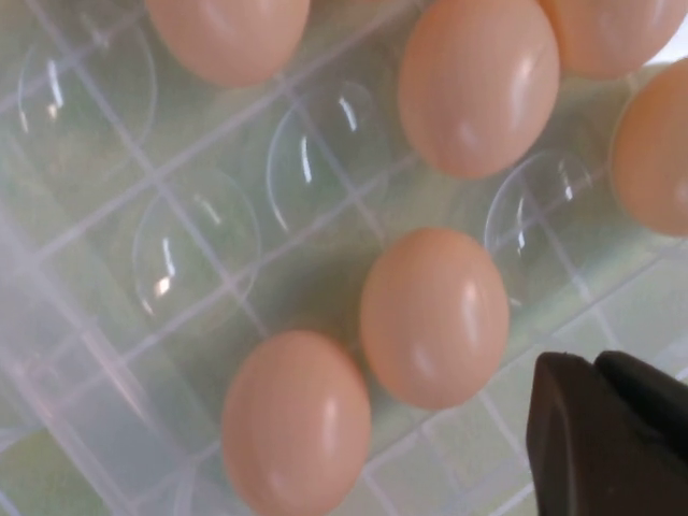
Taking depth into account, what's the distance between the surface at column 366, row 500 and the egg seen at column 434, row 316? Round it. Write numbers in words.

Nine centimetres.

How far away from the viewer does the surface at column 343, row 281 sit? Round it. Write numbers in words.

Twenty-one centimetres.

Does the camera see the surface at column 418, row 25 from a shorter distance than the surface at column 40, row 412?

Yes.

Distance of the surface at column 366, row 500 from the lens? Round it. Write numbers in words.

Twenty-two centimetres.

